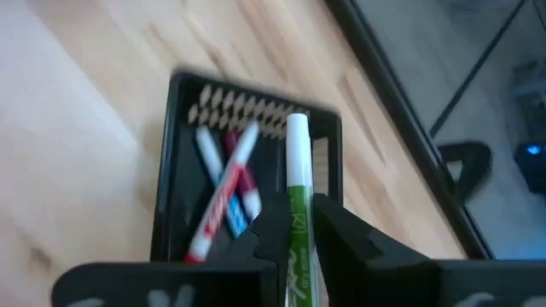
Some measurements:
Estimate the distance from the camera to the green-and-white marker seen at (296, 183). [mm] Digits only. -> 103
Sideways, where's the green-and-white marker seen at (296, 183) compared to the fingertips in mm? Digits only. Use signs: + is right. -> -2
